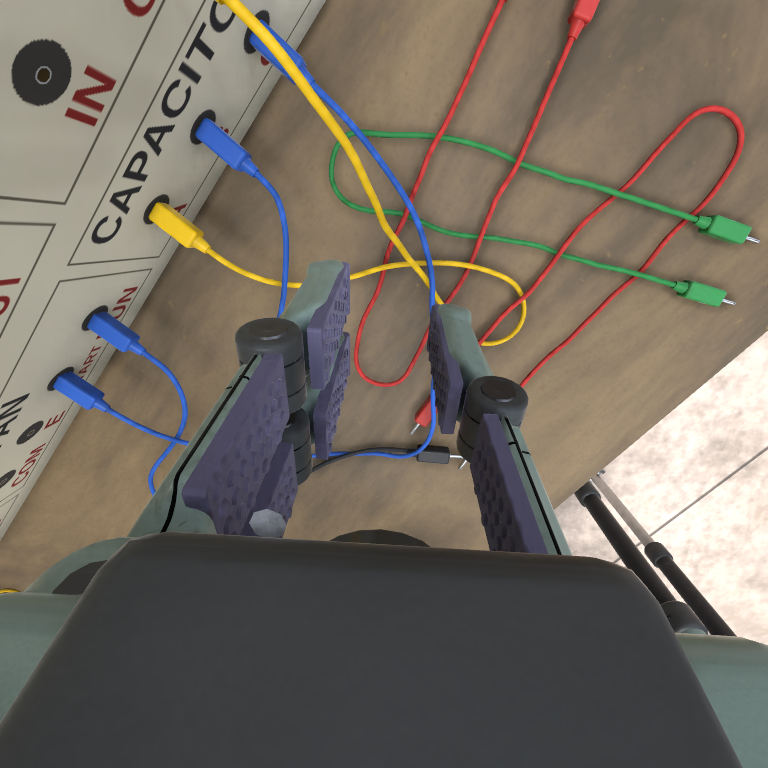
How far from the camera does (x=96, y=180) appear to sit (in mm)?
185

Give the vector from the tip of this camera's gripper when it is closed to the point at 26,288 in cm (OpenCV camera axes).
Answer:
(-17.1, -3.4, 6.1)

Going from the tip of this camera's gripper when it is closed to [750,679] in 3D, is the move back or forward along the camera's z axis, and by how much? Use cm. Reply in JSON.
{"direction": "back", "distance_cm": 9.5}

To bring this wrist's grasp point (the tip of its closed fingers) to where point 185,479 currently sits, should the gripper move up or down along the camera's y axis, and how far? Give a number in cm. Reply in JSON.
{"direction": "down", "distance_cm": 2.5}

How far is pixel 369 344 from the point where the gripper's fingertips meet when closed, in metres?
0.19

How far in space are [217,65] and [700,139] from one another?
300 millimetres

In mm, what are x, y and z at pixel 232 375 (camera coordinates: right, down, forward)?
(-126, -7, 337)

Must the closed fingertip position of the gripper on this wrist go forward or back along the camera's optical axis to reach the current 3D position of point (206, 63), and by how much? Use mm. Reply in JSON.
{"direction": "forward", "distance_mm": 63}

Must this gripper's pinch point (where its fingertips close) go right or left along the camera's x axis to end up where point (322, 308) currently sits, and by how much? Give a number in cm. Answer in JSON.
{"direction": "left", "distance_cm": 1.7}

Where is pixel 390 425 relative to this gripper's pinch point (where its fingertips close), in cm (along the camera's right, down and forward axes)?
(0.4, 4.7, 21.6)

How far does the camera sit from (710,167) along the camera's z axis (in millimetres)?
275

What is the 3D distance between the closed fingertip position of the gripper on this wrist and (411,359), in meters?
0.20

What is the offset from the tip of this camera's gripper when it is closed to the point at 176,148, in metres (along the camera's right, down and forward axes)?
(-0.114, -0.116, 0.088)

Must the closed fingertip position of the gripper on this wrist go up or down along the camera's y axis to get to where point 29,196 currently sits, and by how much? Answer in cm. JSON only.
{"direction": "up", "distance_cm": 6.3}

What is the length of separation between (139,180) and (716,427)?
5.116 feet

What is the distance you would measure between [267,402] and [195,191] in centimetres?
25.2

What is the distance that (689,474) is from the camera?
130.2cm

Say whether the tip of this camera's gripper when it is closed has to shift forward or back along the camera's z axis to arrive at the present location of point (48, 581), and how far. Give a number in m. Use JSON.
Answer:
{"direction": "back", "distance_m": 0.088}

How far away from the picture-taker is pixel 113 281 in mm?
257

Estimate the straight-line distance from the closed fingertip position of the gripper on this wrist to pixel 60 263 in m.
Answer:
0.18
